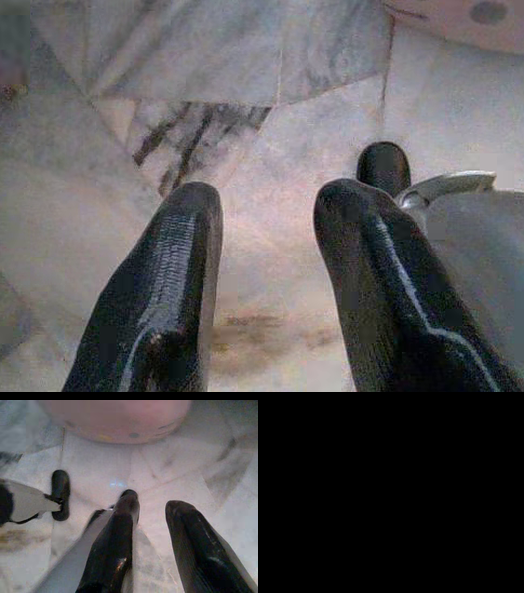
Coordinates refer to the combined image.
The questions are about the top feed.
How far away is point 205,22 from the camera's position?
634 millimetres

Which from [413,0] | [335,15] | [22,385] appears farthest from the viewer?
[22,385]

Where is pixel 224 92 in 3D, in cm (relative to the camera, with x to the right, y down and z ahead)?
(-5.6, -15.3, 64.2)

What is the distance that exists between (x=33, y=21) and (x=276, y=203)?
0.477 metres

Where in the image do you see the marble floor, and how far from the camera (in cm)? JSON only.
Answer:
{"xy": [217, 31], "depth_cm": 63.4}

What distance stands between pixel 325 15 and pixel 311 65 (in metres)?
0.073

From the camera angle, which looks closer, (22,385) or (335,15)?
(335,15)

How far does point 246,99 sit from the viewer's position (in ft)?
2.095

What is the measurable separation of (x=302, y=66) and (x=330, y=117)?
0.273 feet

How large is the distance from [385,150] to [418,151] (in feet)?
0.163

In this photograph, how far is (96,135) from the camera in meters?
0.673

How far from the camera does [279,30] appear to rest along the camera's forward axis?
24.57 inches

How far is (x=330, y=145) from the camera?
0.631 metres

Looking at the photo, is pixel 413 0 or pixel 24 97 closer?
pixel 413 0

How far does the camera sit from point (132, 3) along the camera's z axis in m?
0.642

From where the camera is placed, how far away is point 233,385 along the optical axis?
679mm

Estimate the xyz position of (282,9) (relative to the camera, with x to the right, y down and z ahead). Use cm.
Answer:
(3.0, -26.9, 62.1)

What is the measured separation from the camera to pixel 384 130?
62.2 centimetres
